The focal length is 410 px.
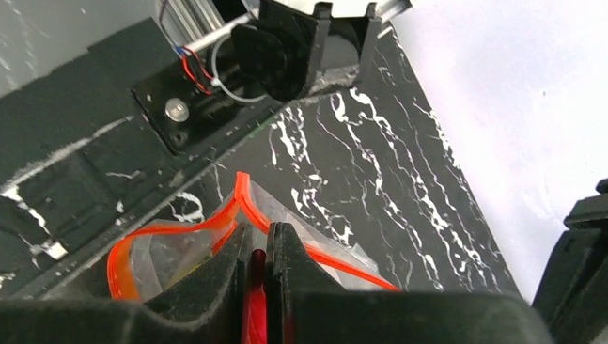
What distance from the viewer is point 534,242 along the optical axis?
25.98 inches

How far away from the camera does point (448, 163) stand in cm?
60.0

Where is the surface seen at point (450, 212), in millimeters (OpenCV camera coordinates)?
(208, 58, 589)

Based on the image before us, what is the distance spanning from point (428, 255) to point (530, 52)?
0.919 feet

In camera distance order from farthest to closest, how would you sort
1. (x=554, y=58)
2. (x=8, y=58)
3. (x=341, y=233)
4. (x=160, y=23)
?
(x=554, y=58)
(x=341, y=233)
(x=160, y=23)
(x=8, y=58)

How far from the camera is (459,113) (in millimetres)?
602

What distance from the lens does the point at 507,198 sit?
64.3 cm

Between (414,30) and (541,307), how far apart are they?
20.72 inches

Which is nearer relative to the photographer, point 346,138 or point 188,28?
point 188,28

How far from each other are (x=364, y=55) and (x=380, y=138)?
0.730 feet

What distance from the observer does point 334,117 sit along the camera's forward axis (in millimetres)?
468

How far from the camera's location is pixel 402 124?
54.5cm

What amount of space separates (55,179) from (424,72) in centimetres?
48.3

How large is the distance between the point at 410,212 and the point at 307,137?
0.611 feet

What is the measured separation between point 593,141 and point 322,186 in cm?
34.6

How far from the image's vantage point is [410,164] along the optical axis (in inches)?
21.45

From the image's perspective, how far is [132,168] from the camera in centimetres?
32.4

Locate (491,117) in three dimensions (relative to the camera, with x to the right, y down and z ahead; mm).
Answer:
(261, -77, 583)

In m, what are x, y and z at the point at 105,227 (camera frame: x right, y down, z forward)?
(-0.154, 0.043, 0.306)

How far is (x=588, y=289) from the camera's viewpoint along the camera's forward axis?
0.11m

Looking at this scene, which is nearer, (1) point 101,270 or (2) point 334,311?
(2) point 334,311

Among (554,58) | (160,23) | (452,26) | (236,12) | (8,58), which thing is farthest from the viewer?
(452,26)

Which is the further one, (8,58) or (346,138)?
(346,138)
